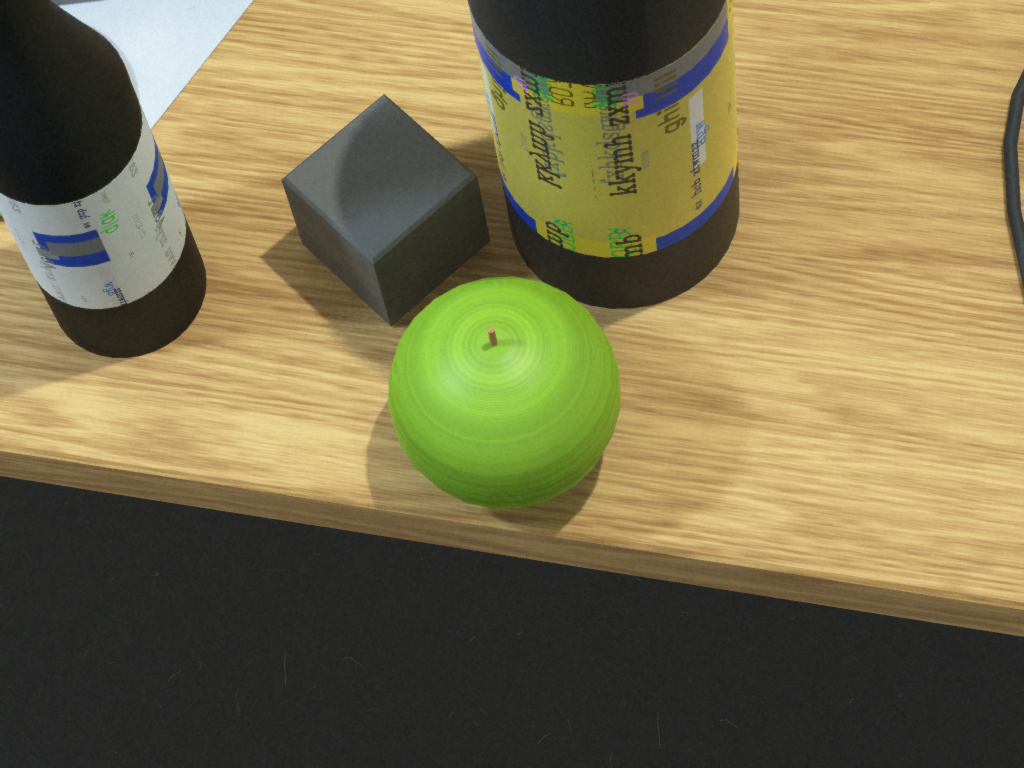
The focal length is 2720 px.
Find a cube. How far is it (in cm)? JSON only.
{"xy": [387, 209], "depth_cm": 98.6}
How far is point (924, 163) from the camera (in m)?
1.033
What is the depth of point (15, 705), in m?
1.742
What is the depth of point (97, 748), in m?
1.724
